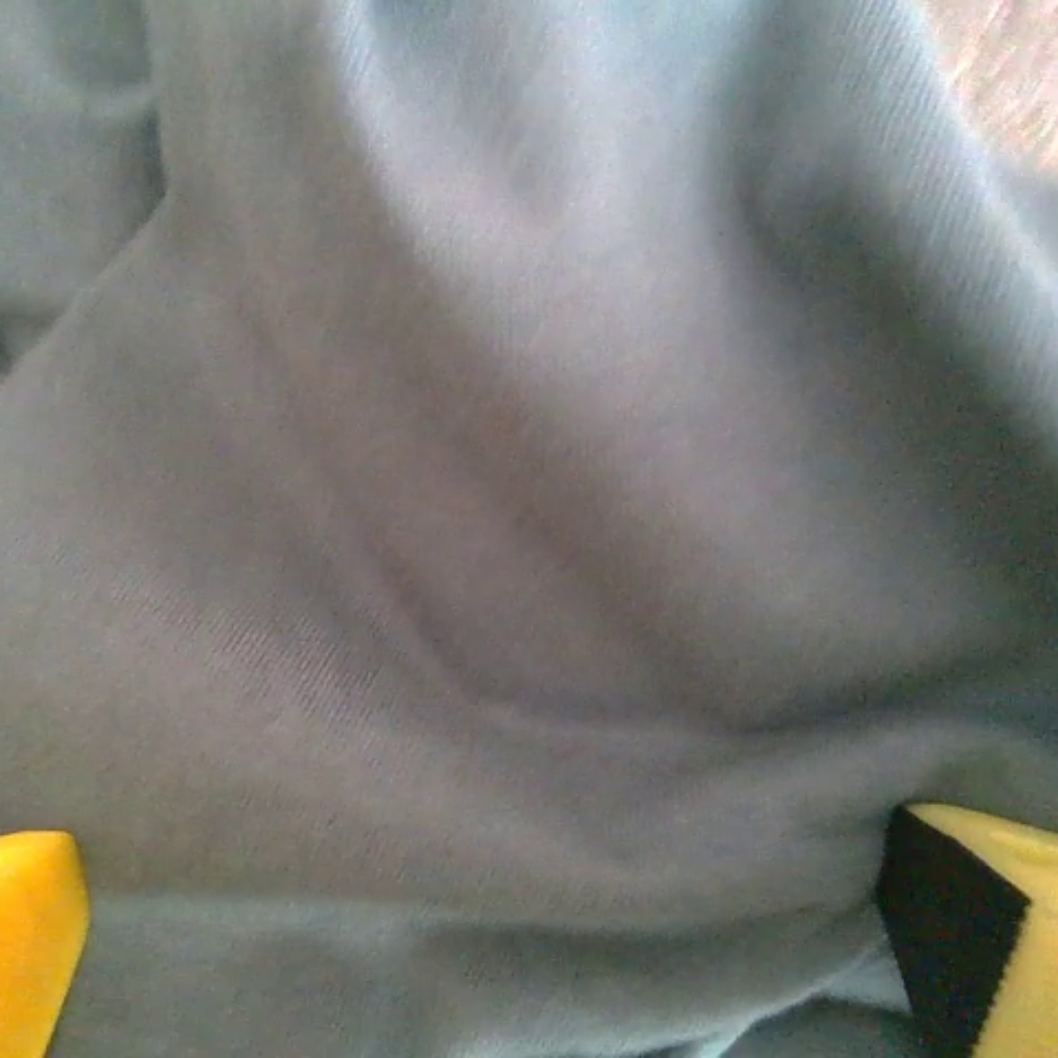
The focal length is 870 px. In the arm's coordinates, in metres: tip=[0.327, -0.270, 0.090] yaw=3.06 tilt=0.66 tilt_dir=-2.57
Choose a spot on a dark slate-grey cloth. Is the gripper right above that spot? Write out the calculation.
Dark slate-grey cloth: pixel (594, 463)
Spot straight below the gripper: (478, 851)
Gap right in the picture ≈ 0.015 m
Gap up in the picture ≈ 0.041 m
Picture right, in the arm's axes = (cos(yaw), sin(yaw)) = (cos(3.06), sin(3.06)) = (-0.997, 0.082)
Picture up, in the arm's axes = (-sin(yaw), cos(yaw)) = (-0.082, -0.997)
Move = gap right × picture right + gap up × picture up = 0.015 × (-0.997, 0.082) + 0.041 × (-0.082, -0.997) = (-0.018, -0.040) m
Goal = tip + move = (0.327, -0.270) + (-0.018, -0.040) = (0.309, -0.310) m
Distance to move = √((-0.018)² + (-0.040)²) = 0.044 m
Lined up (within 0.02 m)? 0.044 ≥ 0.02, so no
